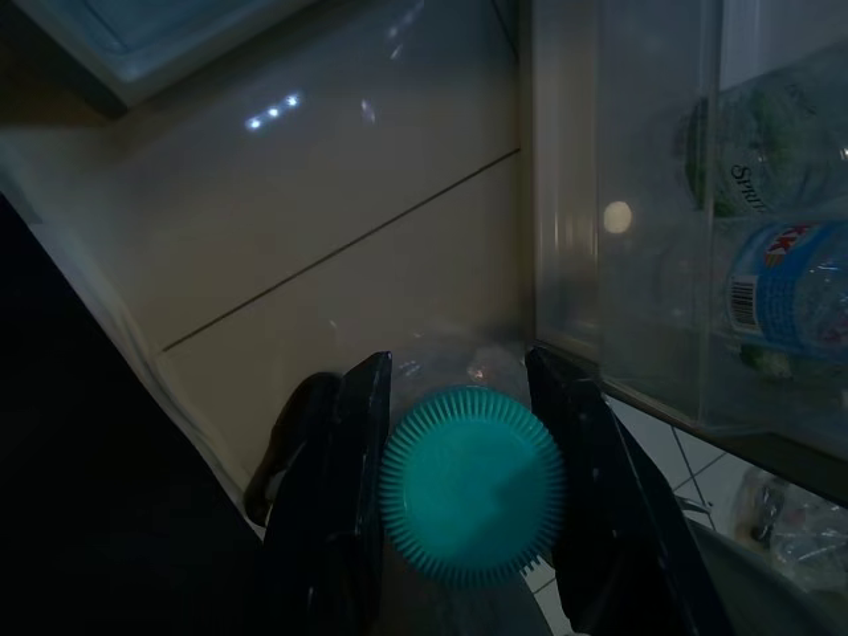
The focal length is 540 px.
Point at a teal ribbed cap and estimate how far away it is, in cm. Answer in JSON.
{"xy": [471, 485], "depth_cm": 7.9}
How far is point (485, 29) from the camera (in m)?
0.646
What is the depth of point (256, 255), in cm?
63.8
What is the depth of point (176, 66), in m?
0.481
